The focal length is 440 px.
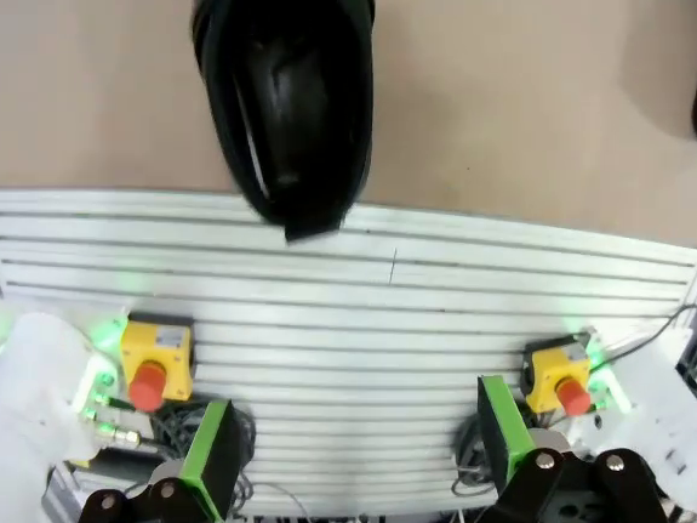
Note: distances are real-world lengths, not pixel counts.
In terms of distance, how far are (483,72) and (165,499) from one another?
27.1 cm

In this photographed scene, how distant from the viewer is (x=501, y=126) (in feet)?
0.88

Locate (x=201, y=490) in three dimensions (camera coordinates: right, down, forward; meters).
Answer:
(-0.038, 0.058, 0.098)

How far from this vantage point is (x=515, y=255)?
0.47 meters

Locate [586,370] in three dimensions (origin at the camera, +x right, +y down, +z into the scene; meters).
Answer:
(0.306, 0.139, 0.498)

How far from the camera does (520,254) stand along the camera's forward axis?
47.4 cm

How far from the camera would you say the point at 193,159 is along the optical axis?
10.20 inches

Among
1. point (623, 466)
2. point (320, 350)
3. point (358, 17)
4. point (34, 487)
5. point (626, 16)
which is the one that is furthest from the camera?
point (320, 350)

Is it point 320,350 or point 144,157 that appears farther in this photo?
point 320,350

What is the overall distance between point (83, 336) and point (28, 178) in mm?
266

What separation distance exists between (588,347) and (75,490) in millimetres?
893

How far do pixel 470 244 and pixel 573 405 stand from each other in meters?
0.24

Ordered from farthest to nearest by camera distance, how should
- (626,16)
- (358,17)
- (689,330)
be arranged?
(689,330)
(626,16)
(358,17)

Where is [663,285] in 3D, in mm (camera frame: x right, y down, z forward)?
(457, 32, 523)

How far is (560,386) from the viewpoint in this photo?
0.49m

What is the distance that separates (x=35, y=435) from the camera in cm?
33.4

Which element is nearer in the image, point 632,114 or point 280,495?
point 632,114

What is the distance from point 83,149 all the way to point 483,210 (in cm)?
27.5

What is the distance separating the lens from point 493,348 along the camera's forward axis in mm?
538

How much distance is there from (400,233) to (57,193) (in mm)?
368

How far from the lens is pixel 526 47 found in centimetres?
24.3

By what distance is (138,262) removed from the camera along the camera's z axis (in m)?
0.44
